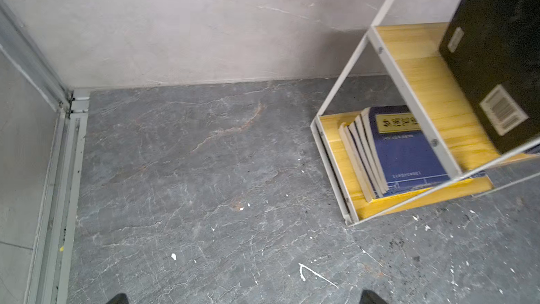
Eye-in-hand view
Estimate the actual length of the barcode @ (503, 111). My estimate is 39 millimetres.
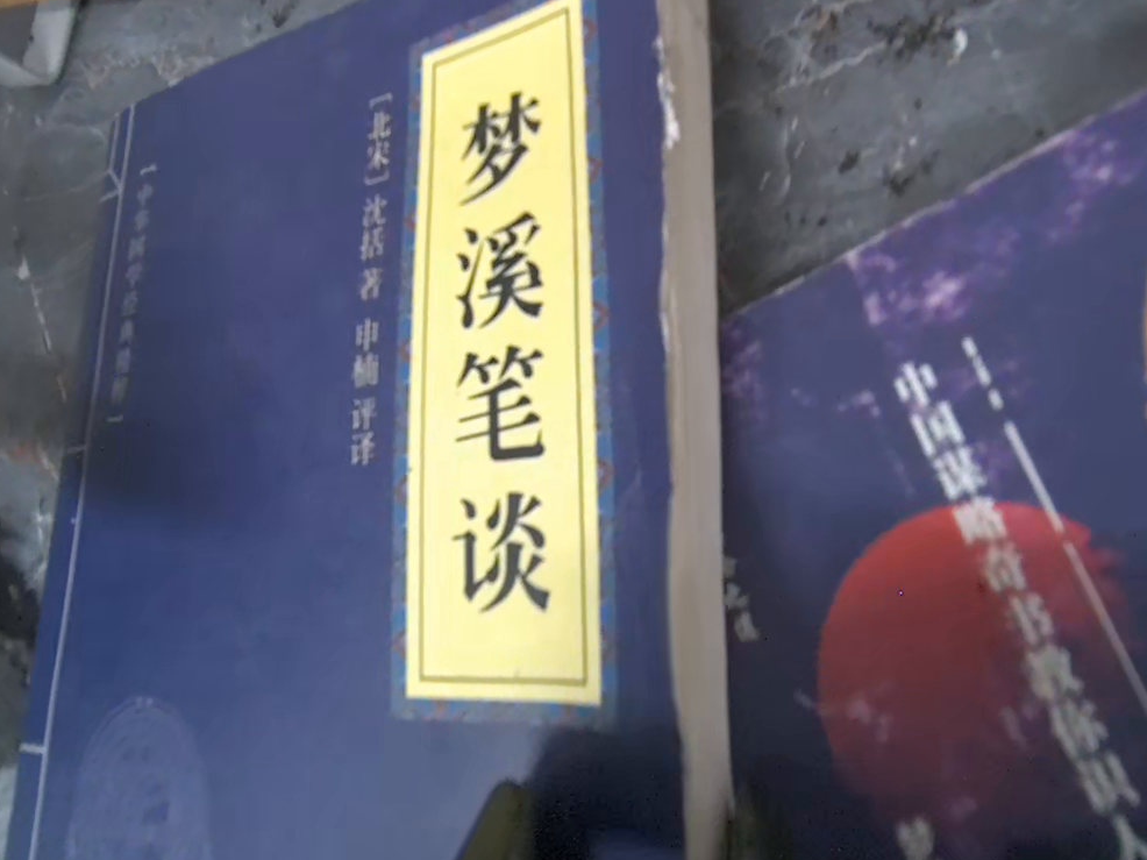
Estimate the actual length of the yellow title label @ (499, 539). My estimate is 91 millimetres.
